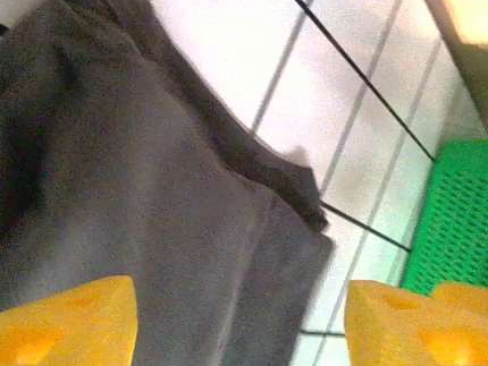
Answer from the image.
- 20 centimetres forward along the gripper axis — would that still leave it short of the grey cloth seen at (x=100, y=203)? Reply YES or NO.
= NO.
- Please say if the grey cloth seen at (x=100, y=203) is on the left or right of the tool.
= left
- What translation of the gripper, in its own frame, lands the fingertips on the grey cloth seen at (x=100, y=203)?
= Left 5.3 centimetres, then down 2.7 centimetres, then forward 7.5 centimetres.
